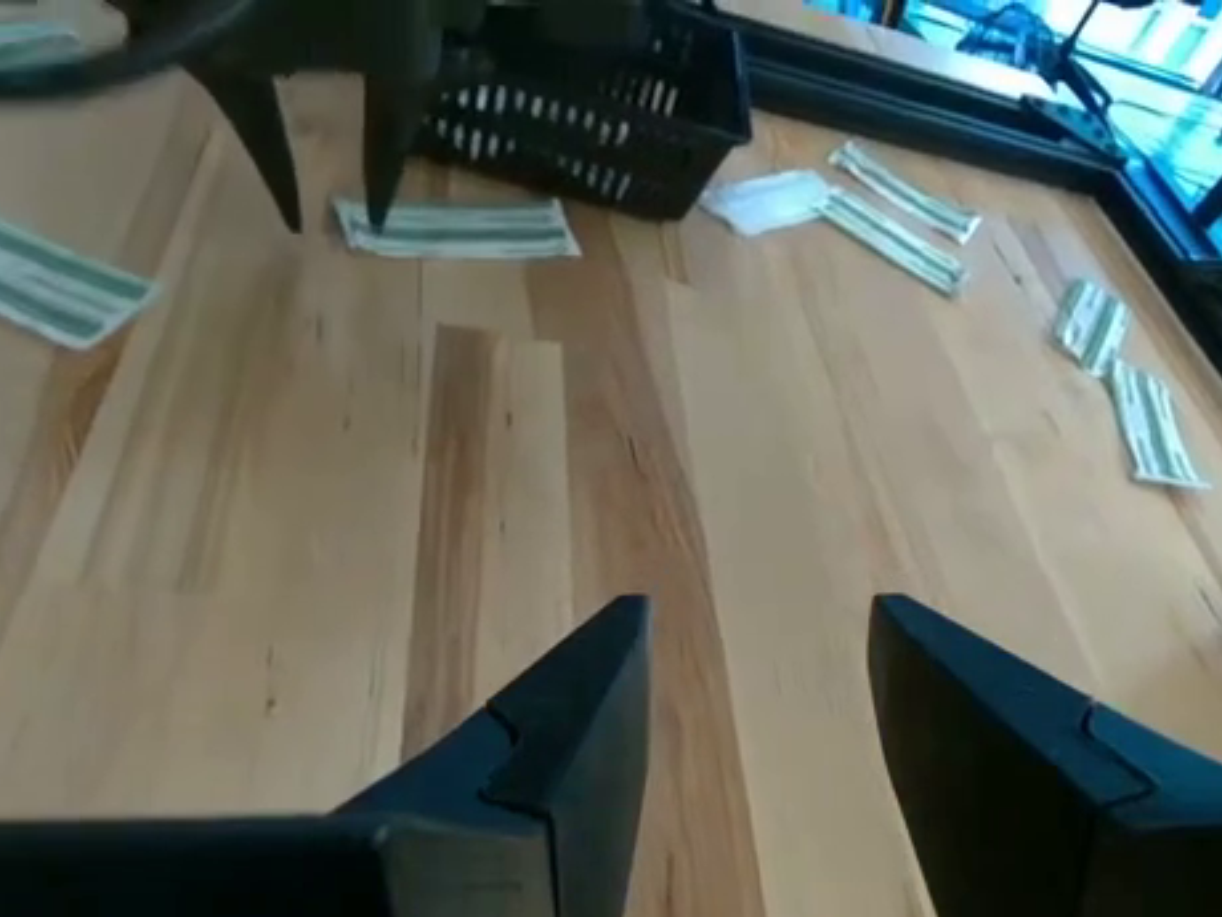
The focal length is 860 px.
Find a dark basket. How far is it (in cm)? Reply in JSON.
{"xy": [612, 128], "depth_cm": 33.9}
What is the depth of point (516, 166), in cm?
35.6
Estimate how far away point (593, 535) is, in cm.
26.4
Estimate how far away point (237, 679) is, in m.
0.204
